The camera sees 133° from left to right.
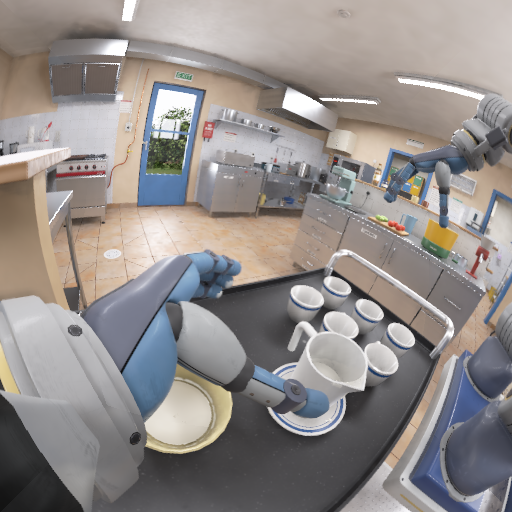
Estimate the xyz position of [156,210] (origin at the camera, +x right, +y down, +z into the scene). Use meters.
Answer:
(-1.632, -0.746, 3.319)

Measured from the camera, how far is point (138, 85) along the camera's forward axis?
7.451 feet

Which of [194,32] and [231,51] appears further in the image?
[231,51]

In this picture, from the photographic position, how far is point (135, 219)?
283.0 centimetres

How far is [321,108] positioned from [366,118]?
3.792 feet

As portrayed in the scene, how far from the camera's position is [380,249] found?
1.639 m

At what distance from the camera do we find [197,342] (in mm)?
73

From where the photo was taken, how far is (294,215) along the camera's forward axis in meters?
4.872

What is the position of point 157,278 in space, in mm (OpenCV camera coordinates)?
(-40, 9, 84)

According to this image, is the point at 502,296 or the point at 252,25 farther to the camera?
the point at 502,296

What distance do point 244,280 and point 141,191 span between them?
8.264ft

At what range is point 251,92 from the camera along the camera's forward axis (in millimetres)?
3288

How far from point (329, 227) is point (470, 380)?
1.885 metres

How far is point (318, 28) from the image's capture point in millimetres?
1207

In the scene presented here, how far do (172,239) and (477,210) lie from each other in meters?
4.651

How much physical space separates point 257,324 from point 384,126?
4.966 m

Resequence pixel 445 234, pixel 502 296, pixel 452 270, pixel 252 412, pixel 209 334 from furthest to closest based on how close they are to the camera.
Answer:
pixel 502 296 → pixel 445 234 → pixel 452 270 → pixel 252 412 → pixel 209 334

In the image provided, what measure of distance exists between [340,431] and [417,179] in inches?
292.57

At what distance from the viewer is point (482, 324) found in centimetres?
219.2

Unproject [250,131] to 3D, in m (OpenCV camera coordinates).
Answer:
(-0.104, -2.352, 3.718)

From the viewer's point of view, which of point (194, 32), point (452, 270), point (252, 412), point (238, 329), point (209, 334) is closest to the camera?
point (209, 334)

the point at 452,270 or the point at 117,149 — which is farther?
the point at 117,149

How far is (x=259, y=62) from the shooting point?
7.719ft
